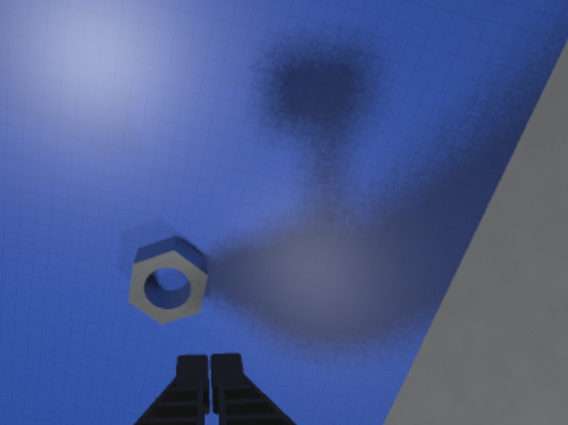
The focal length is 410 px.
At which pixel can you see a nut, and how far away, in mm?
[162, 298], 214 mm

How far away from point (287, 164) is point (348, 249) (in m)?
0.06

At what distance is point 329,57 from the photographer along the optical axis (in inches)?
8.06

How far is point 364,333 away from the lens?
260 mm

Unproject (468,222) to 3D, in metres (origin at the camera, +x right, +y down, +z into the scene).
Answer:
(0.097, 0.007, 0.249)

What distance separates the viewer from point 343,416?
27.9 cm

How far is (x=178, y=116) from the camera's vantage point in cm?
19.7

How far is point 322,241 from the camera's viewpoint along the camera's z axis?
23.5 cm

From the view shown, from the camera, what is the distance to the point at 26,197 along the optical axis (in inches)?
7.54

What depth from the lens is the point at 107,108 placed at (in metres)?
0.19

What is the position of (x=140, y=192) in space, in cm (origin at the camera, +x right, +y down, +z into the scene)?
(-7.6, -1.0, 20.4)

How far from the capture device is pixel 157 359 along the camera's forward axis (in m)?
0.24
